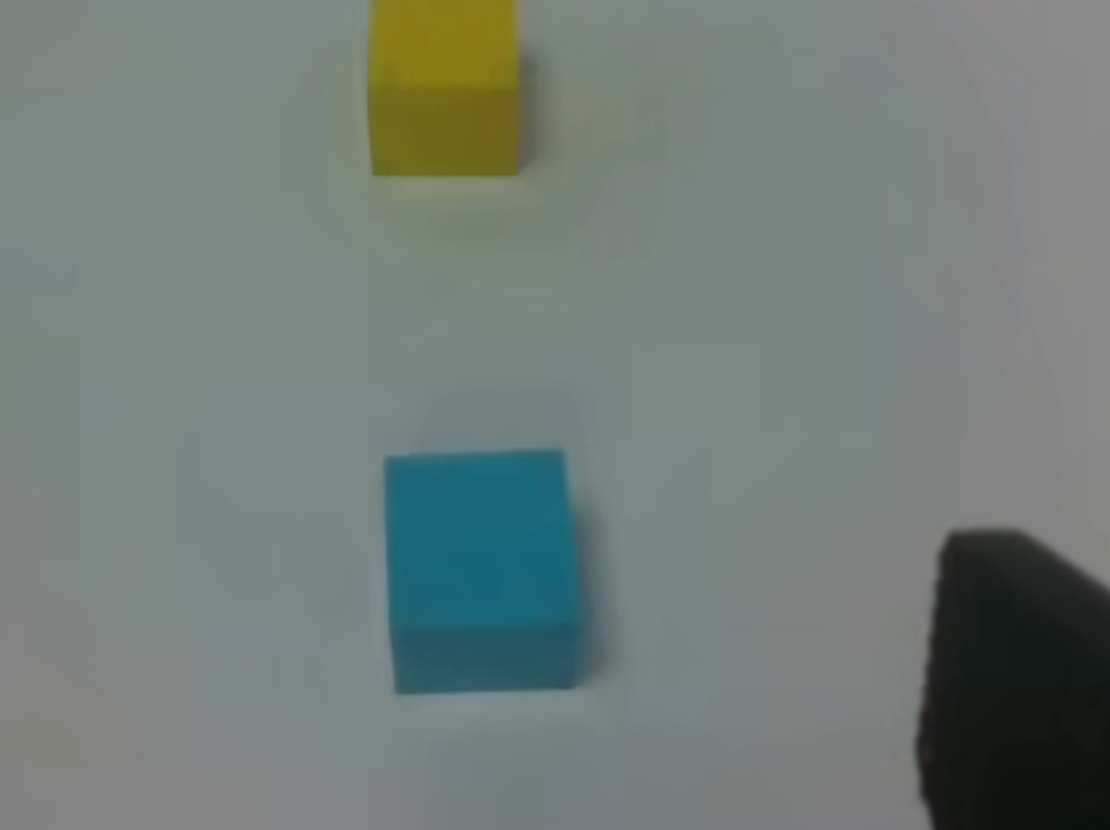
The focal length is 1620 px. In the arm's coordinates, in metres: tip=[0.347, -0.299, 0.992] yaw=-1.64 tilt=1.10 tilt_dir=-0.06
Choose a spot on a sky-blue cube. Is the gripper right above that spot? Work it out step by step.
Sky-blue cube: at (477, 573)
Spot straight below the gripper: below the picture
Error right in the picture ≈ 0.023 m
Error up in the picture ≈ 0.108 m
Picture right, in the arm's axes = (cos(yaw), sin(yaw)) = (cos(-1.64), sin(-1.64)) = (-0.069, -0.998)
Picture up, in the arm's axes = (-sin(yaw), cos(yaw)) = (0.998, -0.069)
Move = error right × picture right + error up × picture up = 0.023 × (-0.069, -0.998) + 0.108 × (0.998, -0.069) = (0.106, -0.030) m
Target = tip + move = (0.347, -0.299) + (0.106, -0.030) = (0.453, -0.329) m
Length of the move = √(0.106² + (-0.030)²) = 0.110 m
Lined up (within 0.02 m)? 0.110 ≥ 0.02, so no
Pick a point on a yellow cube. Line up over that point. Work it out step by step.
Yellow cube: at (445, 75)
Spot straight below the gripper: below the picture
Error right in the picture ≈ 0.023 m
Error up in the picture ≈ 0.249 m
Picture right, in the arm's axes = (cos(yaw), sin(yaw)) = (cos(-1.64), sin(-1.64)) = (-0.069, -0.998)
Picture up, in the arm's axes = (-sin(yaw), cos(yaw)) = (0.998, -0.069)
Move = error right × picture right + error up × picture up = 0.023 × (-0.069, -0.998) + 0.249 × (0.998, -0.069) = (0.247, -0.040) m
Target = tip + move = (0.347, -0.299) + (0.247, -0.040) = (0.594, -0.339) m
Length of the move = √(0.247² + (-0.040)²) = 0.250 m
Lined up already (within 0.02 m)? 0.250 ≥ 0.02, so no
